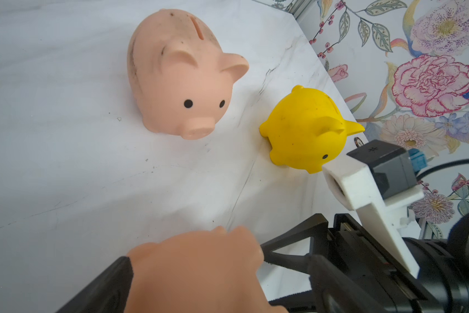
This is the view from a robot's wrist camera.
Query: With depth held fixed, what translation aligns the gripper with the pink piggy bank at column 184, row 75?
1. left 30 mm and up 79 mm
2. left 30 mm and down 79 mm
3. right 30 mm and up 79 mm
4. right 30 mm and down 79 mm
Result: 1
Query: how much to move the arm left or right and up or down so it lines up with the yellow piggy bank at column 306, row 129
1. right 108 mm and up 15 mm
2. left 108 mm and up 15 mm
Result: 1
Query: How far is it, along the gripper's heading, from the fingertips to the pink piggy bank at column 184, row 75?
1. 68 mm
2. 100 mm
3. 31 mm
4. 46 mm
Result: 2
Query: Determine the axial distance between the fingertips and the yellow piggy bank at column 306, row 129.
1. 119 mm
2. 84 mm
3. 169 mm
Result: 3
